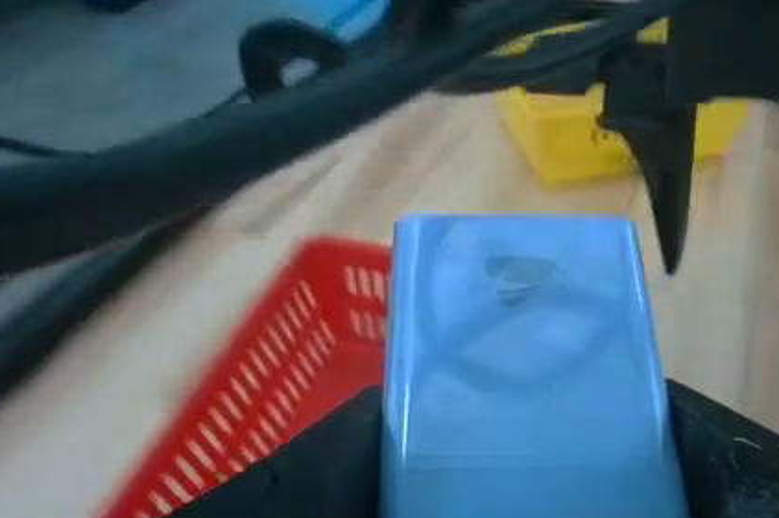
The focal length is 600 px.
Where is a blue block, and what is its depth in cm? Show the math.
Location: (521, 376)
Endpoints: (383, 423), (669, 423)
Apparent size = 669 - 383 = 286 px
Actual size ≈ 4.3 cm
Distance = focal length · actual size / apparent size = 600 · 4.3 / 286 = 9.0 cm
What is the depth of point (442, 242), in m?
0.104
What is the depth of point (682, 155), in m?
0.237
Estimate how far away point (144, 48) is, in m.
2.633
